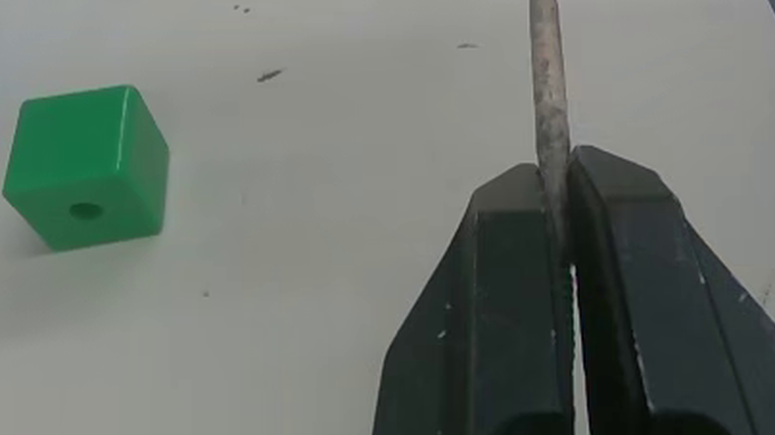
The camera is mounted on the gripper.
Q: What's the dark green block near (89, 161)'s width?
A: about 4.0 centimetres
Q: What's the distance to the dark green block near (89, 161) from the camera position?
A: about 18.0 centimetres
